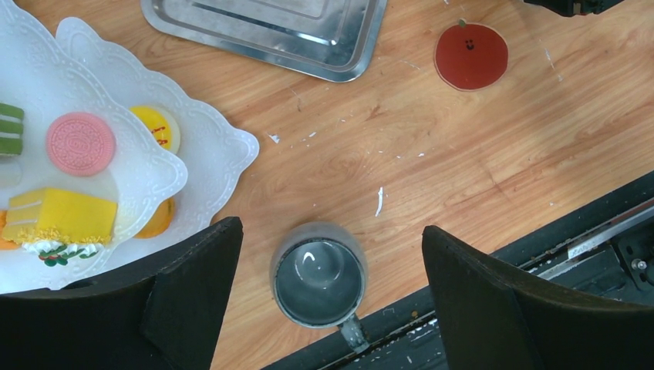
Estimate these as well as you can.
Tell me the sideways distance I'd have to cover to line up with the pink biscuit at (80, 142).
left: 17.7 cm
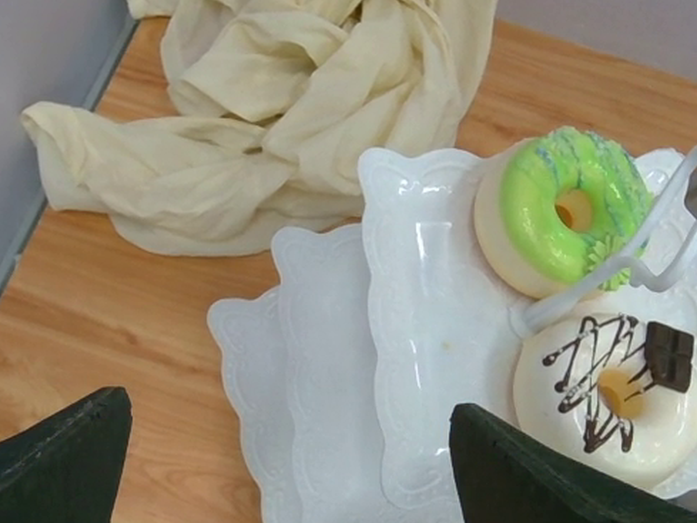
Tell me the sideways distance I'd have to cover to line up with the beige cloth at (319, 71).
right: 1.6 cm
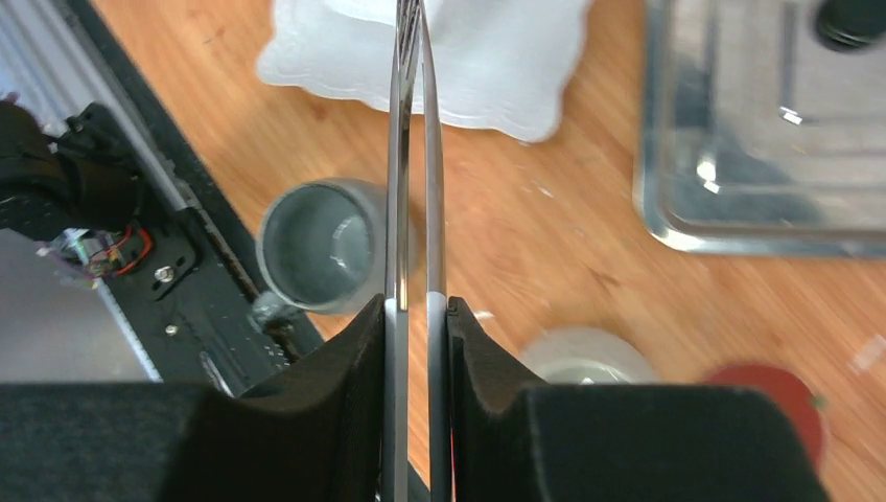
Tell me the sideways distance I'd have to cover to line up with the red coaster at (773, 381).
right: 22.1 cm
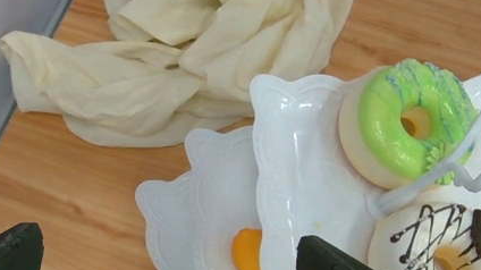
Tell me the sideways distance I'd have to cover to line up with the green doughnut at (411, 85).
right: 11.8 cm
